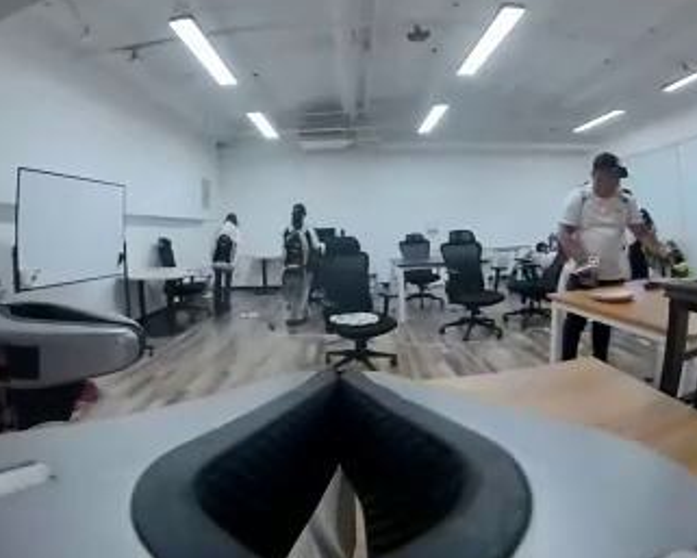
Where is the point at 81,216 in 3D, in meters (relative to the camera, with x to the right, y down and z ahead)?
(-2.314, -0.445, 2.334)

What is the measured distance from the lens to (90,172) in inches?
115.57

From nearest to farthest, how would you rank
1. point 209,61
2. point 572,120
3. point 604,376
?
1. point 604,376
2. point 209,61
3. point 572,120

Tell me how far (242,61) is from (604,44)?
5.073m

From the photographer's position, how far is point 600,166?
1.801 metres

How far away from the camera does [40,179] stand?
6.104 ft

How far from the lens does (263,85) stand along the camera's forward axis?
4.159 m

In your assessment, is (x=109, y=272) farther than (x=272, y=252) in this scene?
No

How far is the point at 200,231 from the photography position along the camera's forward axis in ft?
18.474

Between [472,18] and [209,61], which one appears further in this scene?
[472,18]

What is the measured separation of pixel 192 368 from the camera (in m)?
2.928

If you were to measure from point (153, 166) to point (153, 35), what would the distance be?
1.899m

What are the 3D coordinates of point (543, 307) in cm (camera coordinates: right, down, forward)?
(251.8, 44.2, 399.2)

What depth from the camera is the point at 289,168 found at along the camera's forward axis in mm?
5636

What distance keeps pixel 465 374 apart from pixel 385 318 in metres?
0.824

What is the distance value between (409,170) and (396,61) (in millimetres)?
1995

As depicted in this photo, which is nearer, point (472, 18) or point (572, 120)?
point (472, 18)

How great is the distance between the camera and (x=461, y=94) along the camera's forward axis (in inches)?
199.61

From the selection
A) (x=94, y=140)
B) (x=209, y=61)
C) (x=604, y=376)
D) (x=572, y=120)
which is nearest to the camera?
(x=604, y=376)

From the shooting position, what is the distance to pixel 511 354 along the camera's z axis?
2.975m

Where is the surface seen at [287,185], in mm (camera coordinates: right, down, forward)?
(-1112, -1671, 5718)

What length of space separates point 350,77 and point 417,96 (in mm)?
1661

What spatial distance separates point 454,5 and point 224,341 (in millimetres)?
4614
